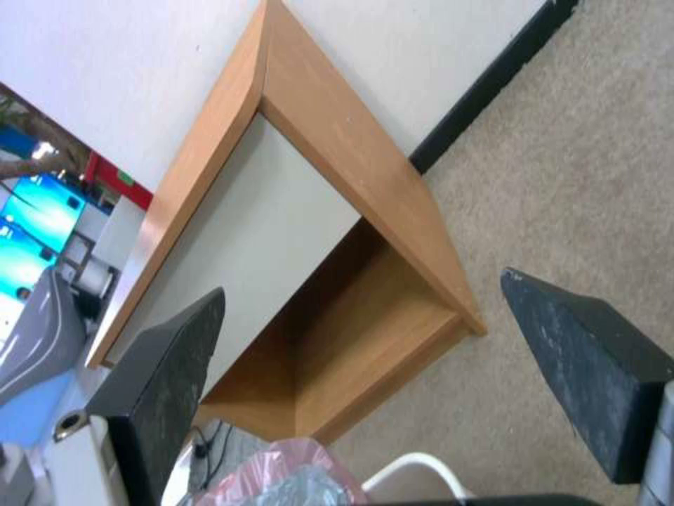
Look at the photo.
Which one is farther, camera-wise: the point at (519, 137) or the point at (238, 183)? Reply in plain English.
The point at (519, 137), I'd say.
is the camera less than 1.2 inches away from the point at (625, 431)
No.
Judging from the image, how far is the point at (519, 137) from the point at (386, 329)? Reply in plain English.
About 14.8 inches.
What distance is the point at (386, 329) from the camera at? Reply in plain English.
It's roughly 24.2 inches from the lens.
